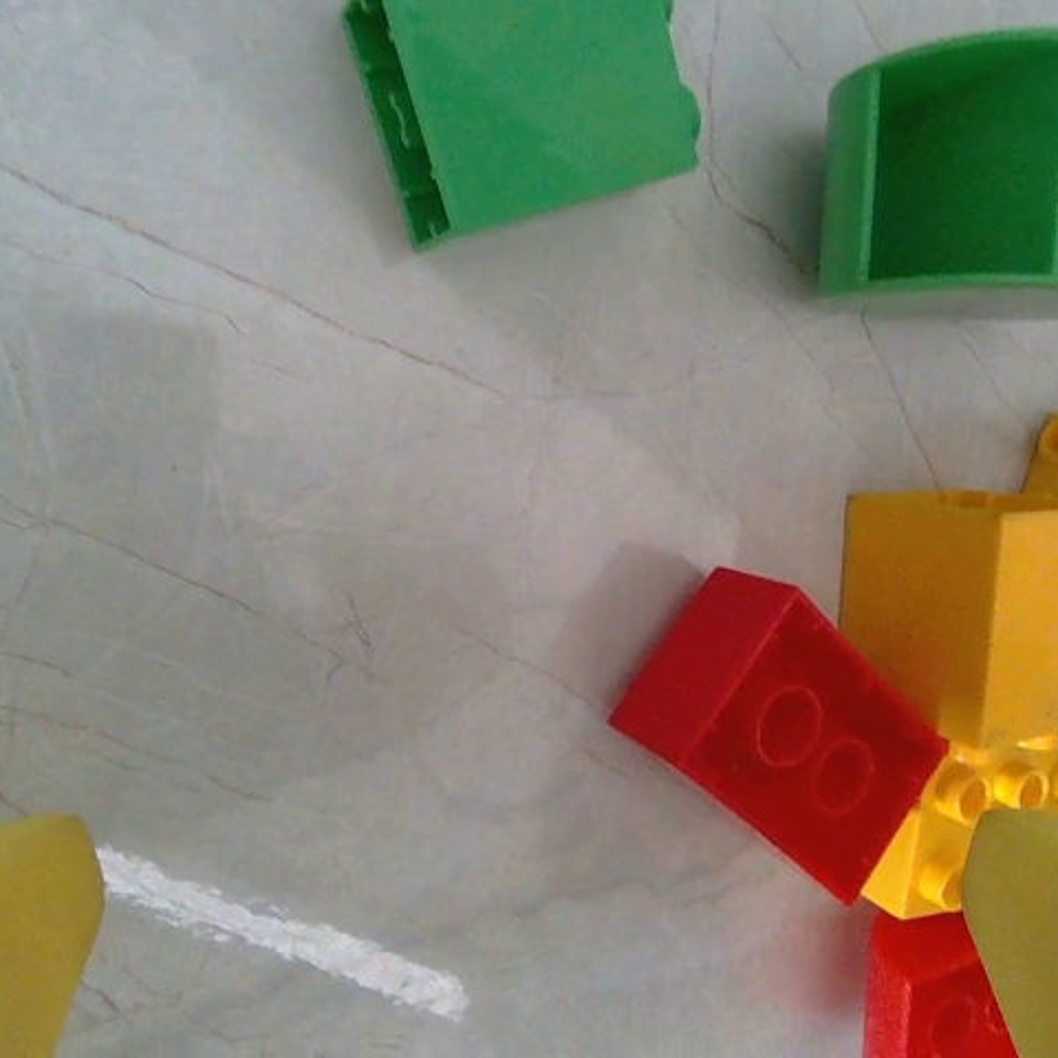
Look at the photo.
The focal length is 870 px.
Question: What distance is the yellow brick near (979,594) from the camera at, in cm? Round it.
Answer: Its depth is about 13 cm.

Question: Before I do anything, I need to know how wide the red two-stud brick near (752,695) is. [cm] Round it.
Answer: Looks like 3 cm.

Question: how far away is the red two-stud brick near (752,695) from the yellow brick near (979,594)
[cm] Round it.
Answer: The distance is about 4 cm.

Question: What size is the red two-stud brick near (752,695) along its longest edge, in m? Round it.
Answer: Probably 0.05 m.

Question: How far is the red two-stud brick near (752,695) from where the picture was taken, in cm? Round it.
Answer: Looks like 13 cm.

